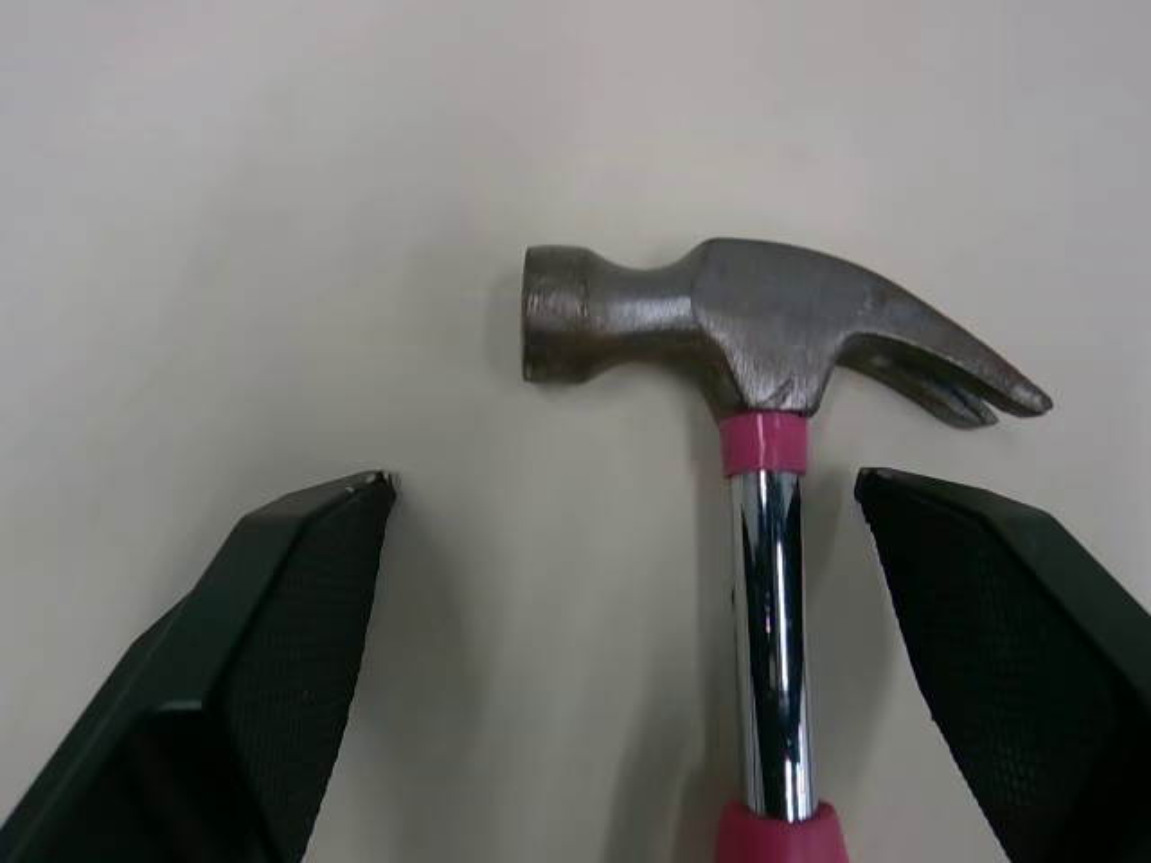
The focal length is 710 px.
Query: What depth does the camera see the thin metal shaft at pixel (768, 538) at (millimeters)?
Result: 98 millimeters.
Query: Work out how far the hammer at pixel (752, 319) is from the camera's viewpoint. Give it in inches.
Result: 4.0 inches.
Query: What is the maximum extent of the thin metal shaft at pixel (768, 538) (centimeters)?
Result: 4.5 centimeters.
